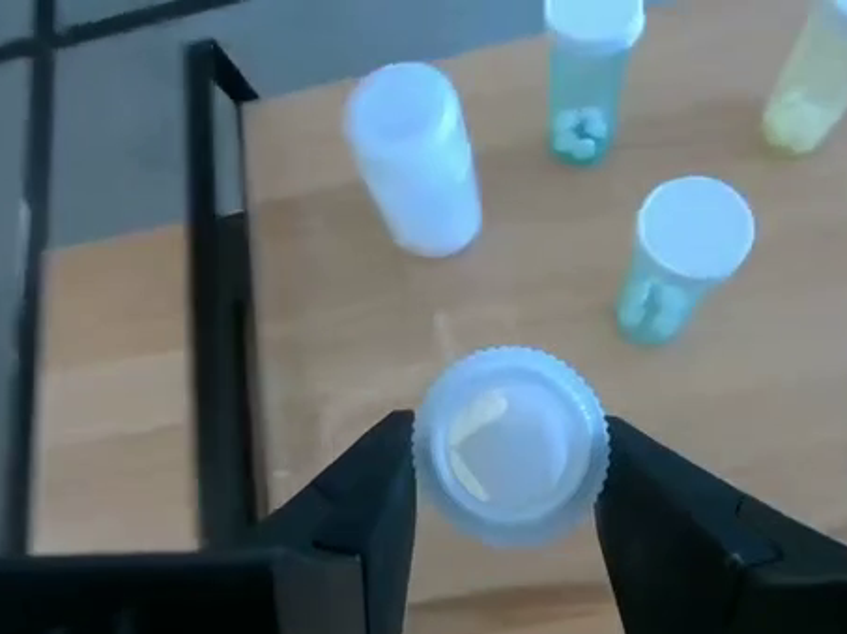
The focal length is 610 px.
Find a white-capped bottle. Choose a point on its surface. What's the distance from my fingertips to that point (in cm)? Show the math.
Where the fingertips would meet: pixel (514, 448), depth: about 11.0 cm
White-capped bottle: pixel (511, 449), depth: about 9.5 cm
Ahead = object depth - fingertip depth = 9.5 - 11.0 = -1.5 cm
Right of the fingertips: about -0.2 cm
Down from the fingertips: about -0.2 cm
Total distance = sqrt(ahead^2 + right^2 + down^2) = sqrt((-1.5)^2 + (-0.2)^2 + (-0.2)^2) = 1.5 cm
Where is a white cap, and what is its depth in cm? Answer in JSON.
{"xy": [683, 257], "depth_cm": 13.9}
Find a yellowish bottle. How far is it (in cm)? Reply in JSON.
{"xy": [836, 75], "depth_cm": 17.3}
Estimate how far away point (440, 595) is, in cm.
18.5
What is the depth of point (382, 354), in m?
0.207
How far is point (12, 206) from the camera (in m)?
1.487
